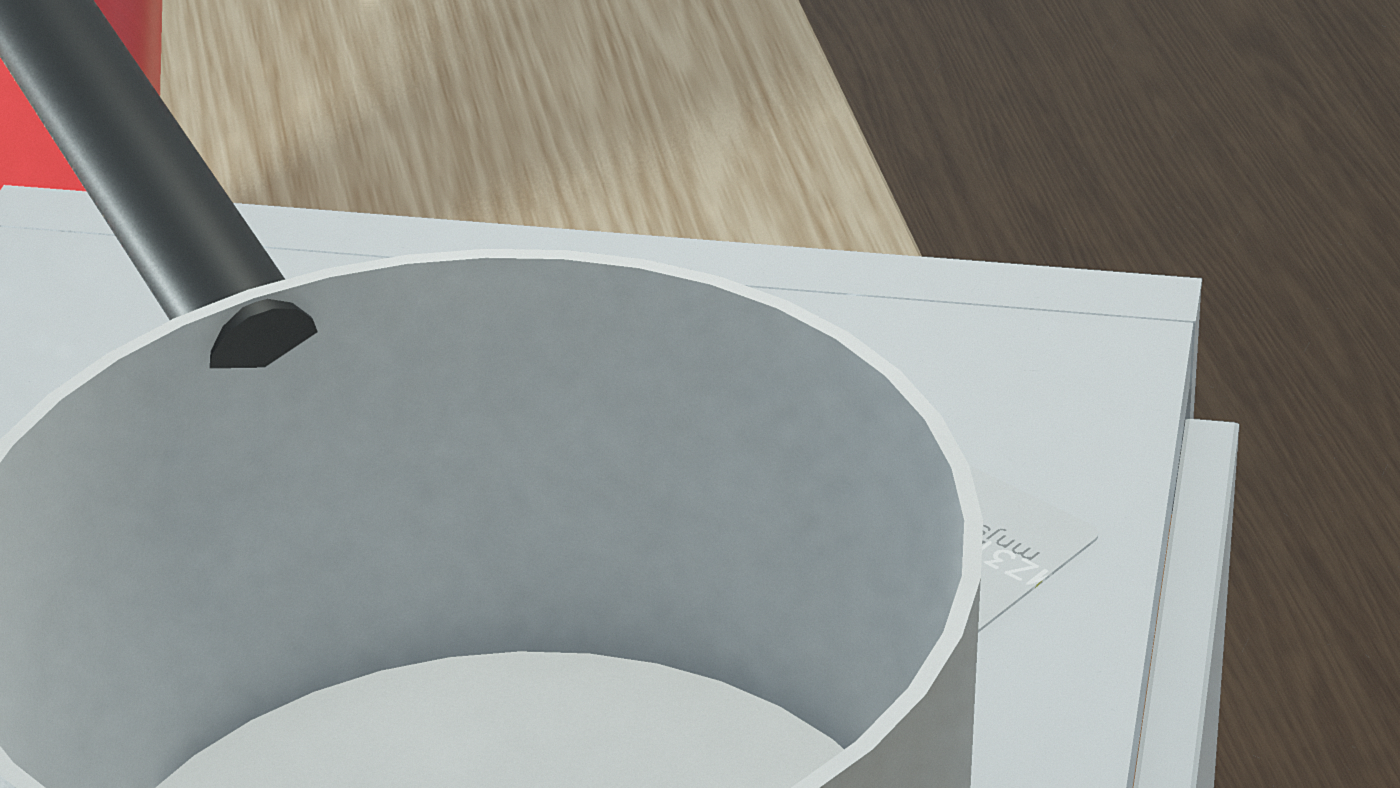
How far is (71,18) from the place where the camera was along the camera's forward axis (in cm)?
64.7

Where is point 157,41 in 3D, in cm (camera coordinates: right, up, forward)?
(-20.8, 13.5, 126.2)

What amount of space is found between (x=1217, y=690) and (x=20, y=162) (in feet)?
2.008

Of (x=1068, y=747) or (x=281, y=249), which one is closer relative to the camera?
(x=1068, y=747)

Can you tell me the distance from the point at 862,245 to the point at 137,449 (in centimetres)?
83.1

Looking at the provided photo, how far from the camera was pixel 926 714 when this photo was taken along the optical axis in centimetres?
49.9

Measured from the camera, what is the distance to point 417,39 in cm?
156.0

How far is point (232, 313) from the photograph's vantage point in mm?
590

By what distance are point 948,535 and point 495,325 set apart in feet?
0.342

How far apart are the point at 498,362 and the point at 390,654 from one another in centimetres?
7.0

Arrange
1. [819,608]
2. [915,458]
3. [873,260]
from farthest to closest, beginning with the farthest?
[873,260] → [819,608] → [915,458]

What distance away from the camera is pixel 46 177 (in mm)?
1226

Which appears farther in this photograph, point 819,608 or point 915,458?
point 819,608

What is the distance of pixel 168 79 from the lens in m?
1.538

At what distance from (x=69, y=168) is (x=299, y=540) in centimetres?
63.2

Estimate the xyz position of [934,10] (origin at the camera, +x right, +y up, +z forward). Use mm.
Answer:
(205, 336, 2885)

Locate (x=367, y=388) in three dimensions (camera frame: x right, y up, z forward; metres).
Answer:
(-0.062, 0.001, 0.611)

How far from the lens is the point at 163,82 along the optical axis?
5.039 feet

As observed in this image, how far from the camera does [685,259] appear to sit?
30.32 inches

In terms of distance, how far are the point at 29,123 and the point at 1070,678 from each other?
67.0 cm

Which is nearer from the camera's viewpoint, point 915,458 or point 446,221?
point 915,458

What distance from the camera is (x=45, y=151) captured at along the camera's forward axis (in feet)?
4.001

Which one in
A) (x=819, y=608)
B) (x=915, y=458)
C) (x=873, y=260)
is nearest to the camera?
(x=915, y=458)
